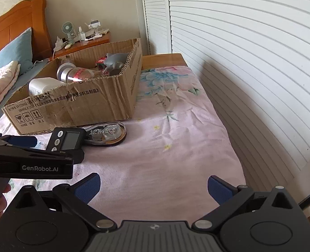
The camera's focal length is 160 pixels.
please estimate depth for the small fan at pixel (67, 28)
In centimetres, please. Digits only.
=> 103.0
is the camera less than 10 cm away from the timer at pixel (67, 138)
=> Nope.
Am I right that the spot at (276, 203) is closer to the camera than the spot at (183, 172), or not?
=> Yep.
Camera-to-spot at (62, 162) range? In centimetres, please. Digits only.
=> 12.6
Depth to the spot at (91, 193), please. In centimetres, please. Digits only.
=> 10.9
